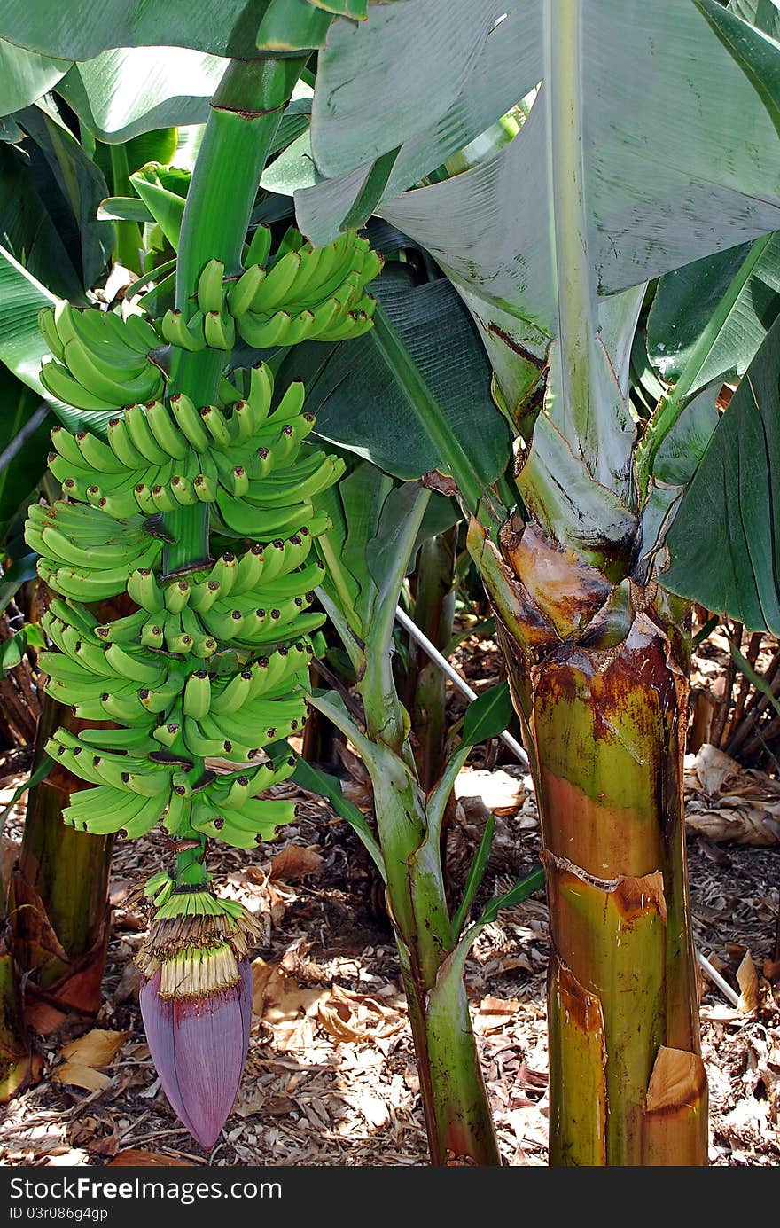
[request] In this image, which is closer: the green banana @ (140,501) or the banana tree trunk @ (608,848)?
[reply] Pretty sure it's the green banana.
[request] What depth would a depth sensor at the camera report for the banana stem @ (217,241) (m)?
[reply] Roughly 1.31 m.
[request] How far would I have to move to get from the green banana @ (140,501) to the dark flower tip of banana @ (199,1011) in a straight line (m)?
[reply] approx 0.53 m
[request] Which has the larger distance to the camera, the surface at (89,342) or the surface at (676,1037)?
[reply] The more distant is the surface at (676,1037).
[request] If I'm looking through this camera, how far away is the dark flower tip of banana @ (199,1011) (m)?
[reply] 1.36 m or so.
